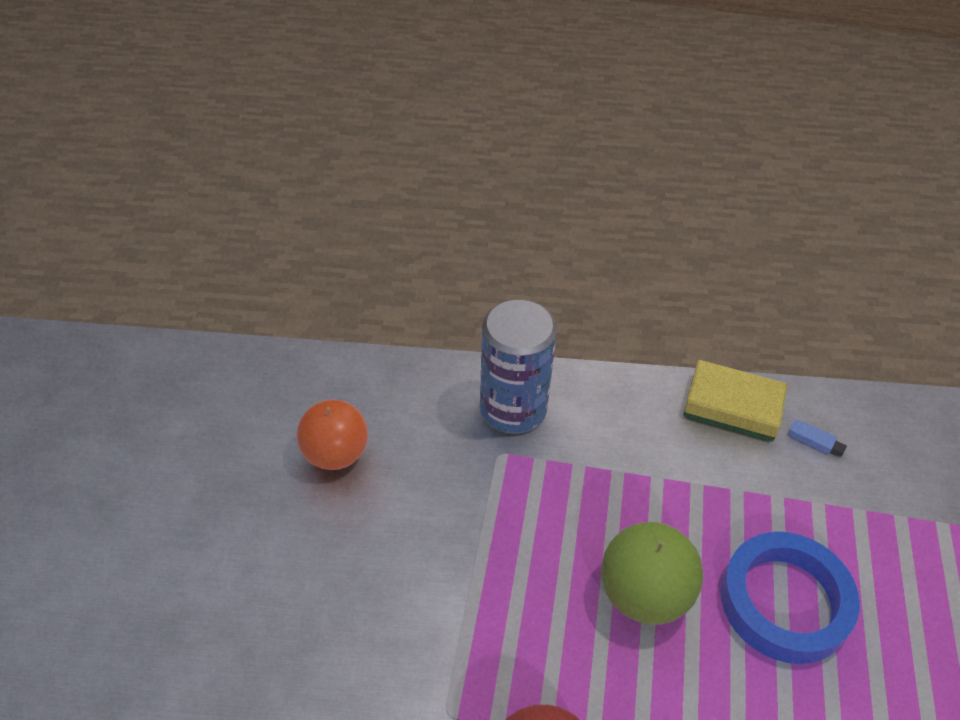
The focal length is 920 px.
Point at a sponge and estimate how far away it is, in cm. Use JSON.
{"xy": [736, 400], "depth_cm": 88.3}
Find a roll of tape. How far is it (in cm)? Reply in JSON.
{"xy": [767, 631], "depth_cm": 73.1}
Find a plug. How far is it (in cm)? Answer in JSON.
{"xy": [816, 438], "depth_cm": 87.5}
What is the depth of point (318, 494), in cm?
83.5
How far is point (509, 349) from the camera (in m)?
0.793
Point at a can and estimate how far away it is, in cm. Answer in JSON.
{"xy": [516, 365], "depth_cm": 80.3}
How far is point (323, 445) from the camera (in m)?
0.811
